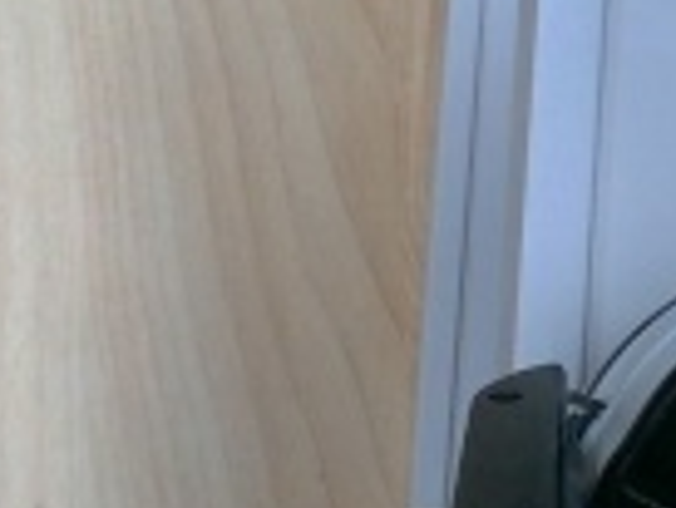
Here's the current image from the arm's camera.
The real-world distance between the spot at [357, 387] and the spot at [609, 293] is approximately seven inches.
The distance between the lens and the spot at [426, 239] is twelve inches.
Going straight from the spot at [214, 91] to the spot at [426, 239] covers three inches.
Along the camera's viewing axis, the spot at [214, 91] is twelve inches out.
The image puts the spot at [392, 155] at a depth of twelve inches.
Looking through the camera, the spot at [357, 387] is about twelve inches away.
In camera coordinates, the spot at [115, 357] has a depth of twelve inches.
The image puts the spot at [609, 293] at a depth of five inches.
